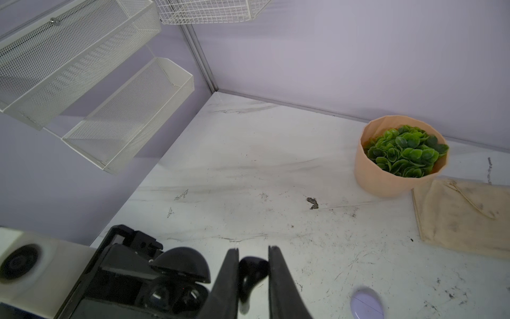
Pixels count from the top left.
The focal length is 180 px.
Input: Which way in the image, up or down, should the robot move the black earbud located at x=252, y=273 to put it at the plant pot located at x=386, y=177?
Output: Up.
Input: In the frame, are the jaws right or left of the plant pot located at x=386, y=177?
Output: Left.
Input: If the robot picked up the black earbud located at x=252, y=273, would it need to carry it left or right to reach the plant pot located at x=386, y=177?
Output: Right.
